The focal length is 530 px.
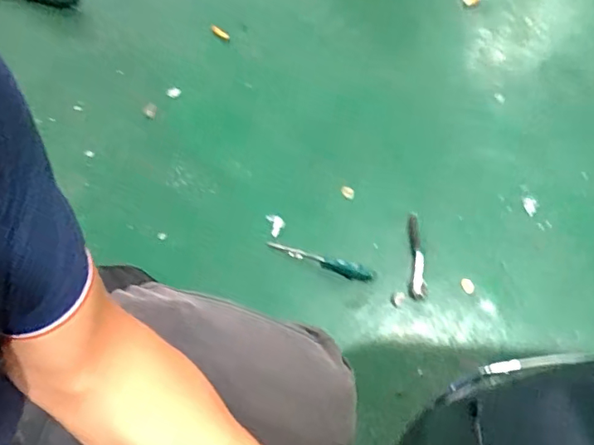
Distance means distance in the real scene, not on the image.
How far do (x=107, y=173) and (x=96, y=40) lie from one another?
10.70 inches

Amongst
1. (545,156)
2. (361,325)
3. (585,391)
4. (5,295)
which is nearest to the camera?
(5,295)

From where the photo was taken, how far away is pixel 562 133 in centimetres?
99.5

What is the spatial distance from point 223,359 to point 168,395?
75mm

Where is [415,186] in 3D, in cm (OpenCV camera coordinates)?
(21.2, -6.5, 94.8)

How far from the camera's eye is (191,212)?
892mm

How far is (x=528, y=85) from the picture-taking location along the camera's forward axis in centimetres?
99.2

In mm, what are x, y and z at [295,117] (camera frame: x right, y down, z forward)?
(-2, -190, 959)

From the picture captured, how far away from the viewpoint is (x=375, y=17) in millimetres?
1154

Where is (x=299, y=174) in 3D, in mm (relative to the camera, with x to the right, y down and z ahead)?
(4, -84, 929)

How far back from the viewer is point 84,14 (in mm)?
993

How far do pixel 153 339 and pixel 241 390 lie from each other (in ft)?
0.33

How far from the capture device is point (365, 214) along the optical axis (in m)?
0.92

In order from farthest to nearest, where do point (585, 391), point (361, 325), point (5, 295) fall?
point (361, 325) > point (585, 391) > point (5, 295)

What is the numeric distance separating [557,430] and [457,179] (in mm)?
526

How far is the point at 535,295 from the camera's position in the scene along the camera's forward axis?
892 millimetres

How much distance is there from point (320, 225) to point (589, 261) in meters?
0.47

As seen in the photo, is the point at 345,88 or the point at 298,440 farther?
the point at 345,88

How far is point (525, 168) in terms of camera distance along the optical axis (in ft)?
3.16

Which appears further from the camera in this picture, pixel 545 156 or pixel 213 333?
pixel 545 156

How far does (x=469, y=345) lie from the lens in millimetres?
865

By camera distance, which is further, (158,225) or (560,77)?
(560,77)

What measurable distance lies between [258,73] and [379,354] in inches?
21.58
